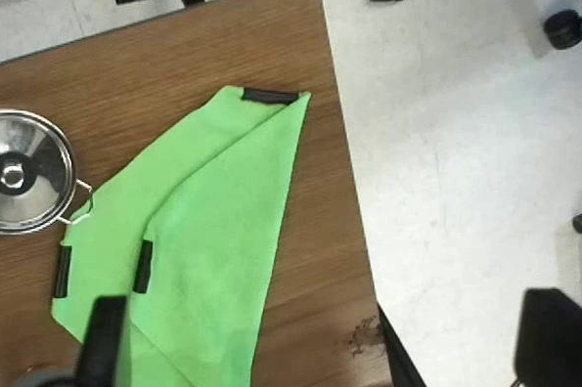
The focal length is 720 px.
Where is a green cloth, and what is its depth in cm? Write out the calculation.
Location: (194, 198)
Endpoints: (66, 234), (272, 268)
Apparent size = √((272 - 66)² + (268 - 234)²) = 209 px
True size ≈ 18.2 cm
Depth = focal length · true size / apparent size = 720 · 18.2 / 209 = 62.7 cm
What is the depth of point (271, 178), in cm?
61.5
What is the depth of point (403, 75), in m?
1.33
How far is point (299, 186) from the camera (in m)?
0.63
